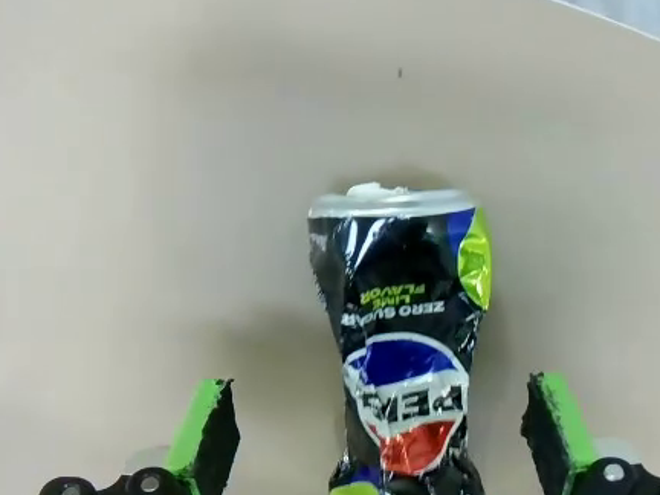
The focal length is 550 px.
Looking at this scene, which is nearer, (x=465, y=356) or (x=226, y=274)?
(x=465, y=356)

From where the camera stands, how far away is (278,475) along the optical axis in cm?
21.9

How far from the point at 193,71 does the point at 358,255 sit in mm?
106

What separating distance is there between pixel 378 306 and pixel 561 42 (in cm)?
13.0

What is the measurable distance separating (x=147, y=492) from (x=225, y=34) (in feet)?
0.551

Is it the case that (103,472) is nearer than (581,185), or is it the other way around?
(581,185)

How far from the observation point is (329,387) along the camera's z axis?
0.214m

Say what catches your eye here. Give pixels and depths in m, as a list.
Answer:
- black can (404, 379): 0.166 m
- bench (84, 205): 0.212 m

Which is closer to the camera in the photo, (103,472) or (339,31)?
(339,31)

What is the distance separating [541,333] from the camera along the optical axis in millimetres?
206

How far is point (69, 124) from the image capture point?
0.684 ft

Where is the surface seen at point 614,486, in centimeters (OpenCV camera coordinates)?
(5.4, 4.7, 8.9)

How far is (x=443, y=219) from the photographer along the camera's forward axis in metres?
0.155

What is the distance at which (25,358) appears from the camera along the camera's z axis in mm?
221

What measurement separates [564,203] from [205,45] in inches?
6.08

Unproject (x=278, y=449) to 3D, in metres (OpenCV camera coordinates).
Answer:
(-0.022, 0.084, 0.218)

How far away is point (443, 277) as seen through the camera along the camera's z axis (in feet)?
0.531

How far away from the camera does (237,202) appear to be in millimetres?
208
